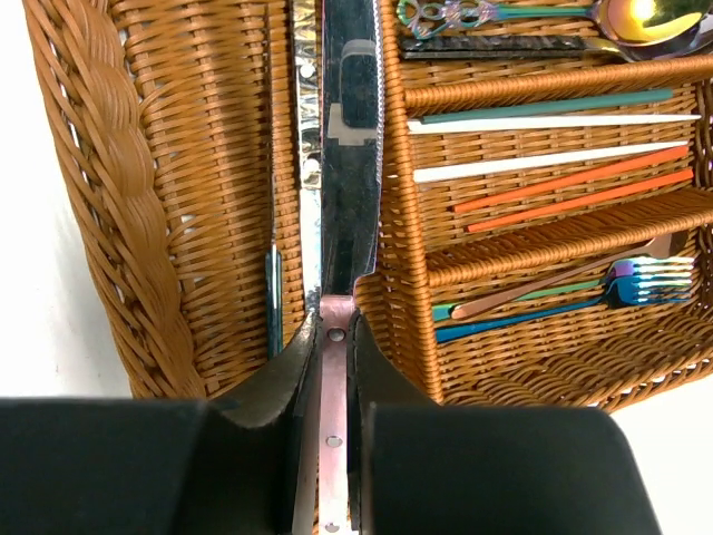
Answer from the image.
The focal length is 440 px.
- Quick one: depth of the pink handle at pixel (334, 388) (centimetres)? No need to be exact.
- 12 cm.
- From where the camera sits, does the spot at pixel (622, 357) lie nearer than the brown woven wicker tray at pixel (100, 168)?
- No.
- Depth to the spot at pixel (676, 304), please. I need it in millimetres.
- 326 mm.
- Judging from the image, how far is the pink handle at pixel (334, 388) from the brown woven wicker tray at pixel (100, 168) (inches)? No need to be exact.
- 5 in.
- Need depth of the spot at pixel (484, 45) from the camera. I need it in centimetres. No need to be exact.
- 24 cm.
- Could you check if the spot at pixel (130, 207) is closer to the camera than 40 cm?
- Yes.
